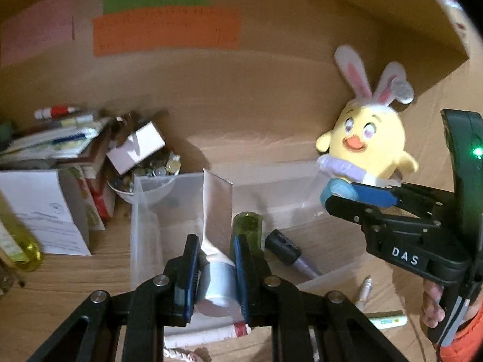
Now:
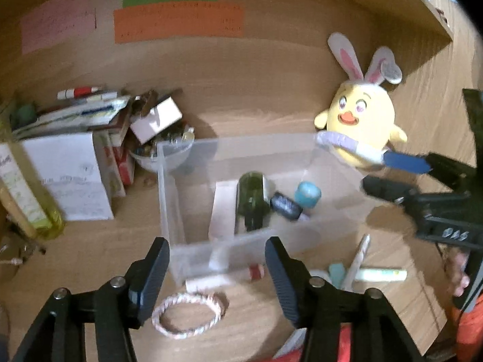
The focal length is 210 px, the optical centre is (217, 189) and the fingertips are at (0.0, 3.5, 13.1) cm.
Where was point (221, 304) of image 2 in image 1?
out of view
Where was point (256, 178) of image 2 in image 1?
[252, 218]
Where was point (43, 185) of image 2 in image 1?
[17, 218]
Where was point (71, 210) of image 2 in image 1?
[47, 244]
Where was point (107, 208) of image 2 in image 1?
[83, 246]
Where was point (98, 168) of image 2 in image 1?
[68, 208]
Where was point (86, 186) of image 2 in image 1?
[58, 224]
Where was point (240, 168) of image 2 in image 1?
[232, 201]
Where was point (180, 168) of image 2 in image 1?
[164, 201]
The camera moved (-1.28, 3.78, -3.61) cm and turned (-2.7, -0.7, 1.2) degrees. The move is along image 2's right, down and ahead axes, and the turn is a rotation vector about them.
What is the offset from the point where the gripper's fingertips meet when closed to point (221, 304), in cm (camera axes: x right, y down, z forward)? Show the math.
Match in image 1: out of view, so can't triangulate
Depth ≈ 18.8 cm
Right of the camera ≈ 0.3 cm
Down from the camera ≈ 11.5 cm
From the fingertips = (right, down, depth) - fingertips = (0.3, 11.5, 18.8) - (0.0, 3.5, 13.1) = (0.3, 8.0, 5.7) cm
Between the fingers? no
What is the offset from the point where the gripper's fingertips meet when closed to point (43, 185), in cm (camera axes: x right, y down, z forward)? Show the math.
Match in image 1: (17, 218)
Lens distortion: too large to triangulate
Depth ≈ 20.8 cm
Right of the camera ≈ -23.3 cm
Down from the camera ≈ -0.5 cm
From the fingertips = (right, down, depth) - fingertips = (-23.3, -0.5, 20.8) - (0.0, 3.5, 13.1) = (-23.3, -4.0, 7.7) cm
Between the fingers? no
